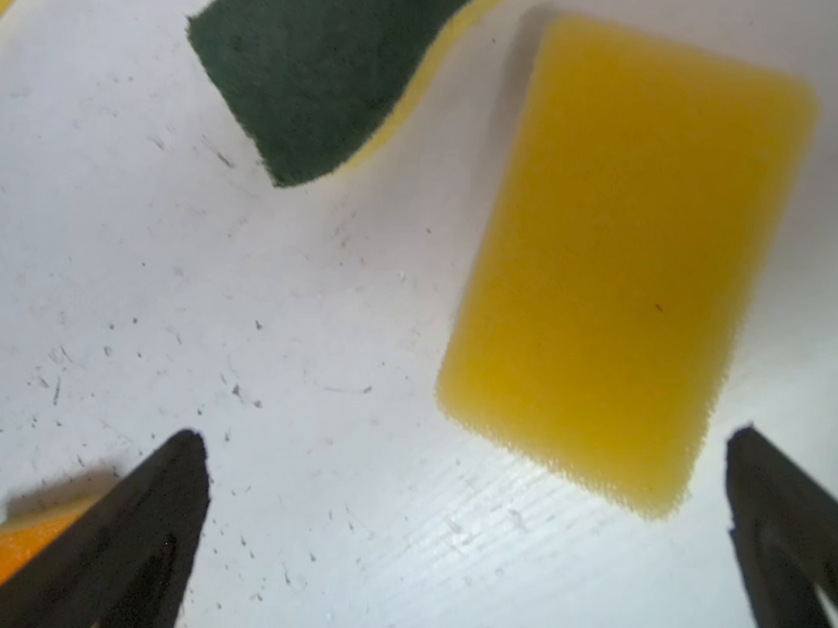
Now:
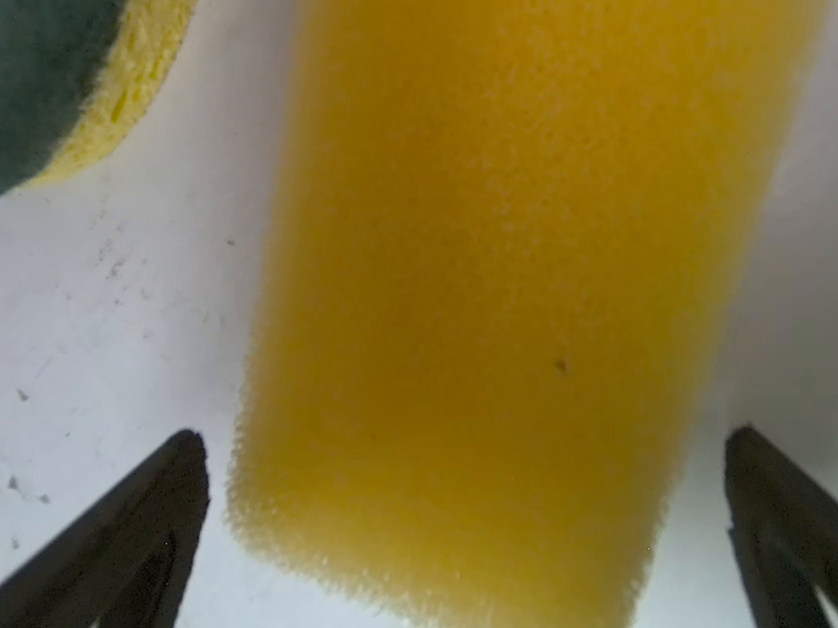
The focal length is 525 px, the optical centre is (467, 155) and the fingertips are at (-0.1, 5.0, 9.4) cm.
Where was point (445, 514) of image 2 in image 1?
[576, 402]
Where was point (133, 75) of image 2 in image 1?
[396, 120]
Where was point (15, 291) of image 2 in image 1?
[269, 251]
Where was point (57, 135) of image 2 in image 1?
[357, 148]
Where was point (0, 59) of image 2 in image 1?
[335, 102]
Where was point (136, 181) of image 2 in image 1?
[369, 184]
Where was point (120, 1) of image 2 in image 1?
[409, 77]
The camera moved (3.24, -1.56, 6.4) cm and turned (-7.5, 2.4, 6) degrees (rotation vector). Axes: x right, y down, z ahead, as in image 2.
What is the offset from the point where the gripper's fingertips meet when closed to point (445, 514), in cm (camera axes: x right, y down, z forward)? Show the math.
Same point in image 1: (576, 402)
Lens distortion: small
With the camera's turn undone = (576, 402) rotated by (7.5, -2.4, -6) degrees = (569, 310)
Disparity in y = 310 - 514 = -204 px
Pixels from centre = 310 - 155 = 155 px
Depth = (focal length * move down - pixels from centre * move ahead) / disparity = (525 * (-1.56) - 155 * 6.4) / (-204) = (-819 - 992) / (-204) = -1811 / (-204) = 8.9 cm
Right of the camera ~ -0.4 cm
Down from the camera ~ 5.7 cm
From the fingertips = (right, down, depth) - fingertips = (-0.4, 5.7, 8.9) - (-0.1, 5.0, 9.4) = (-0.3, 0.7, -0.5) cm
Would closing now pinch that exact spot? yes
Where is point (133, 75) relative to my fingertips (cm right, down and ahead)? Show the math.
Same point in image 1: (396, 120)
Lens distortion: small
With the camera's turn undone = (396, 120) rotated by (7.5, -2.4, -6) degrees = (365, 59)
Disparity in x = 365 - 133 = 232 px
Pixels from centre = 365 - 467 = -102 px
Depth = (focal length * move right - pixels from centre * move ahead) / disparity = (525 * 3.24 - (-102) * 6.4) / 232 = (1701 - (-652.8)) / 232 = 2353.8 / 232 = 10.1 cm
Right of the camera = (x - centre x) * depth / focal length = (133 - 467) * 10.1 / 525 = -6.4 cm
Down from the camera = (y - centre y) * depth / focal length = (75 - 155) * 10.1 / 525 = -1.5 cm
From the fingertips = (right, down, depth) - fingertips = (-6.4, -1.5, 10.1) - (-0.1, 5.0, 9.4) = (-6.3, -6.5, 0.7) cm
Would closing now pinch that exact spot? no
